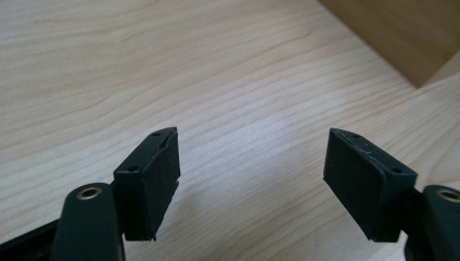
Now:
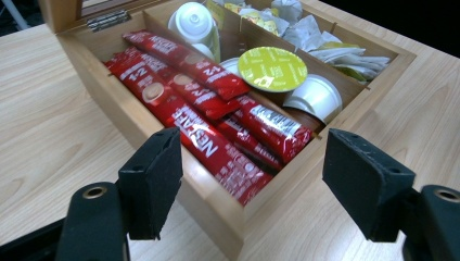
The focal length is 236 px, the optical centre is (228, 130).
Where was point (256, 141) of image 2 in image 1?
out of view
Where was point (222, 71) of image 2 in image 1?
out of view
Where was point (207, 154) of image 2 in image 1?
out of view
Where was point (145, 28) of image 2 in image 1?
out of view
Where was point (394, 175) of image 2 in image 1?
on the gripper
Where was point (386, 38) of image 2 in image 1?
out of view
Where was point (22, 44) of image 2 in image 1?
out of view
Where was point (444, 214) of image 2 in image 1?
on the gripper
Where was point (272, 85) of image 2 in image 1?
out of view
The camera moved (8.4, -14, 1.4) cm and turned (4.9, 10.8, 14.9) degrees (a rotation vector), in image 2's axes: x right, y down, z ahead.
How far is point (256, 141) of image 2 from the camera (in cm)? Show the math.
In image 1: out of view, so can't triangulate
Estimated depth ≈ 16.1 cm
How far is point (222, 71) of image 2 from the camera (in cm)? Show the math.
In image 1: out of view, so can't triangulate
Estimated depth ≈ 17.2 cm
